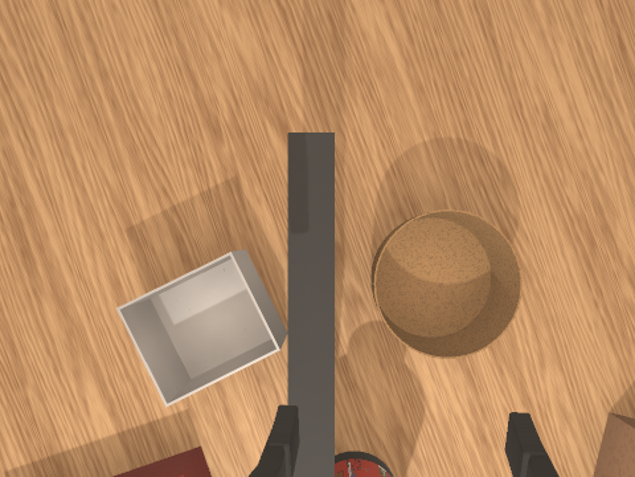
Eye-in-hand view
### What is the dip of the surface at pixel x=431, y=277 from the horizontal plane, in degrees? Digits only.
0

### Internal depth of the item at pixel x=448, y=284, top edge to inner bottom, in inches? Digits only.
2.3

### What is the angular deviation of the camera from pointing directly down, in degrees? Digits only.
1

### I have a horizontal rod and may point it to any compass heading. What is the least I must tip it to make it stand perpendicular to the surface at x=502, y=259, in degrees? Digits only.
2

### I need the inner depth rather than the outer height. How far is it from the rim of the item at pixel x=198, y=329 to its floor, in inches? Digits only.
2.4

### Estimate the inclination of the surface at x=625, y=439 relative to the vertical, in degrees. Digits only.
0

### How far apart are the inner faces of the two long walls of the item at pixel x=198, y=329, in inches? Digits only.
2.7

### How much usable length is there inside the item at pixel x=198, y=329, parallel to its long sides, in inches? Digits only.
3.1

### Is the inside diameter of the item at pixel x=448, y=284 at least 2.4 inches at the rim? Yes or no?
yes

